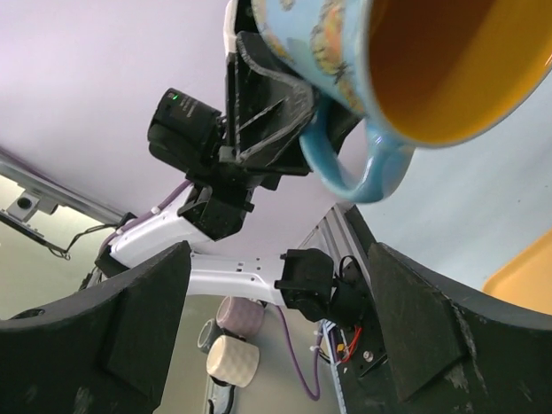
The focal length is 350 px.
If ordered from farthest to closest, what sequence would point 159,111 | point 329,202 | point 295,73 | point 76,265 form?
point 76,265 > point 329,202 > point 159,111 > point 295,73

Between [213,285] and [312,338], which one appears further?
[312,338]

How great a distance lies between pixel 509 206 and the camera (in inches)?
16.41

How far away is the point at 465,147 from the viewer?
1.762 ft

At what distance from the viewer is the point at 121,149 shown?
73.6 cm

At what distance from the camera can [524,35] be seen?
0.123 metres

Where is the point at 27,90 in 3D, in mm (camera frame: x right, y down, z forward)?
(-478, -223, 669)

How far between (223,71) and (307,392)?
1.923 ft

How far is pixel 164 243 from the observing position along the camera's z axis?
1.536ft

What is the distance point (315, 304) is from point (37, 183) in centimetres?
64.9

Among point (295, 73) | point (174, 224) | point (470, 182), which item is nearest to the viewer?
point (295, 73)

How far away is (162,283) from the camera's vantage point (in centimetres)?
11.4

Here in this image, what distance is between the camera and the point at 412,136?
0.396ft

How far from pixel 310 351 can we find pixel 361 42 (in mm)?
598

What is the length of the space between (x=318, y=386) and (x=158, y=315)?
51.7 centimetres

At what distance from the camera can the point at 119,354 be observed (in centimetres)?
8.4

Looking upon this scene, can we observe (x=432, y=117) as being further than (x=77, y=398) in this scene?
Yes

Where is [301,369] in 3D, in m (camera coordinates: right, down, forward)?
(0.046, 0.290, 0.612)

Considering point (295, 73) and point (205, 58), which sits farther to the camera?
point (205, 58)

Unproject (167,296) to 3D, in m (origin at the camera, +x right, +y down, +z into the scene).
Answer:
(-0.037, 0.031, 0.119)

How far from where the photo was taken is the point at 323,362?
1.871 feet

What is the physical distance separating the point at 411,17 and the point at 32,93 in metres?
0.749

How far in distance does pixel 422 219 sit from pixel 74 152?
27.47 inches
